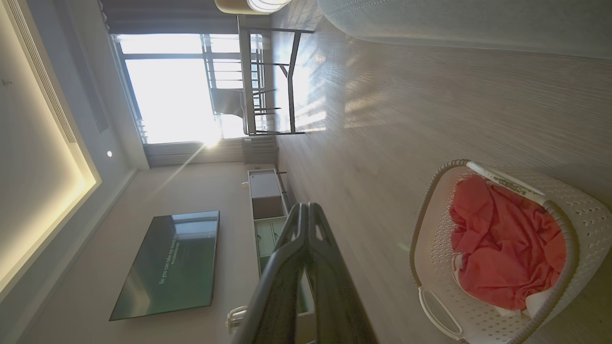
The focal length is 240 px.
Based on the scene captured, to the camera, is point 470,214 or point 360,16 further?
point 470,214

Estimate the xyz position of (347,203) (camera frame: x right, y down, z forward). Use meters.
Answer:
(0.218, 0.168, 1.213)

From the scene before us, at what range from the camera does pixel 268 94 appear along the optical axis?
134.31 inches

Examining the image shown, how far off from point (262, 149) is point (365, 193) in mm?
2885

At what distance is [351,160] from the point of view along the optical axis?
3.656 ft

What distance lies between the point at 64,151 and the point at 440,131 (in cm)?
369.8

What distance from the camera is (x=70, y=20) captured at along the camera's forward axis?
2.712 meters

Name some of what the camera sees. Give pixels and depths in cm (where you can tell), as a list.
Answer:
- low cabinet (267, 201): 247.4 cm
- laundry basket (440, 267): 47.5 cm
- dark metal-framed table (273, 81)
- wall screen (167, 262): 237.1 cm

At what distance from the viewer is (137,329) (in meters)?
1.876

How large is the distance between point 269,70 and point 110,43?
6.945ft

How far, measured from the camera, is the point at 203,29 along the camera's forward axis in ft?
10.511

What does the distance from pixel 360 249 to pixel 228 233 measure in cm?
207.9

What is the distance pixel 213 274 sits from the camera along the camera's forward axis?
2257 millimetres

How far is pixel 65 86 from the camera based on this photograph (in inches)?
103.63

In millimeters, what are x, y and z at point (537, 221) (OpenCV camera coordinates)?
(350, 77, 343)

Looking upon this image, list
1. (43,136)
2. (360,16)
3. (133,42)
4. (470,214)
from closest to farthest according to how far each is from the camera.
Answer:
(360,16)
(470,214)
(43,136)
(133,42)

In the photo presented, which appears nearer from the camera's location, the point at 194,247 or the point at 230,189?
the point at 194,247

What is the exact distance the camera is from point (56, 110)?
2.462 m
